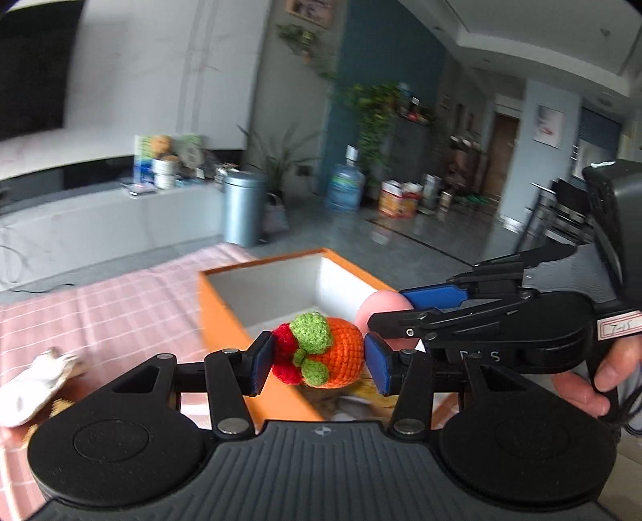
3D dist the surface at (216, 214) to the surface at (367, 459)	1.71 m
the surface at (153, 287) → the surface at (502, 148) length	6.13 m
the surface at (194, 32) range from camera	1.18 m
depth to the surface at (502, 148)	4.72 m
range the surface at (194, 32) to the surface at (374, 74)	1.79 m
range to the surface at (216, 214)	1.61 m
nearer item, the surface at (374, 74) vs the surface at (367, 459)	the surface at (367, 459)
